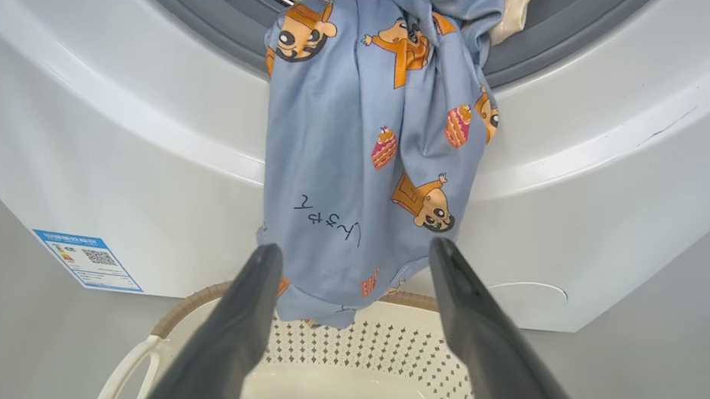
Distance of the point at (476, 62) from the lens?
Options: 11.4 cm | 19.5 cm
19.5 cm
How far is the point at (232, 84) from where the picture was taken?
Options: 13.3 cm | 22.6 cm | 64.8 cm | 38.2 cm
22.6 cm
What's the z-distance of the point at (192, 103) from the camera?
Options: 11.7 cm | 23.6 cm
23.6 cm
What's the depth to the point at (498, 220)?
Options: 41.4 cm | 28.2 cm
28.2 cm
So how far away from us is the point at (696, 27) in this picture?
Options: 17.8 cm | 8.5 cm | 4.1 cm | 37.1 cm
17.8 cm
